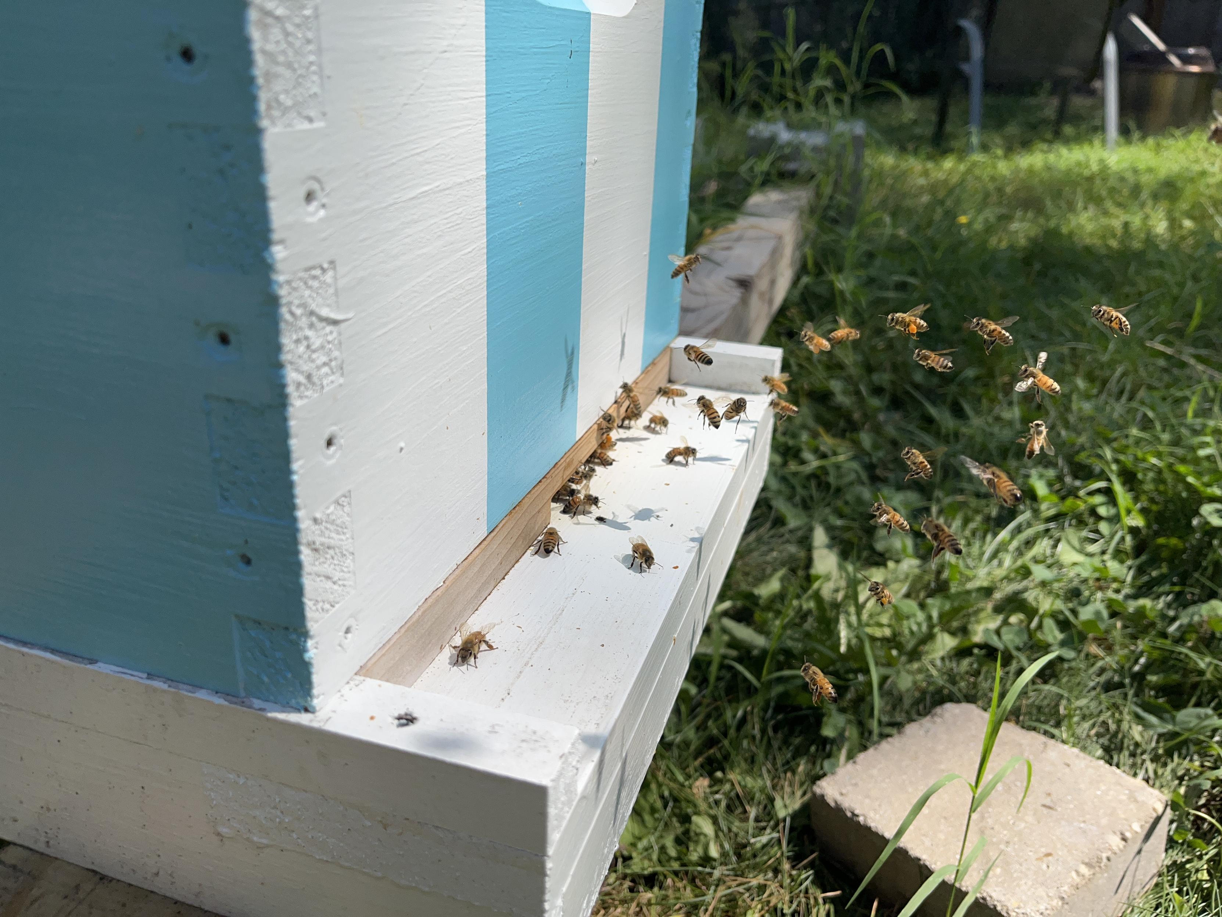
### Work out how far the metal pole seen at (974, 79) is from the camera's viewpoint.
Approximately 13.9 feet.

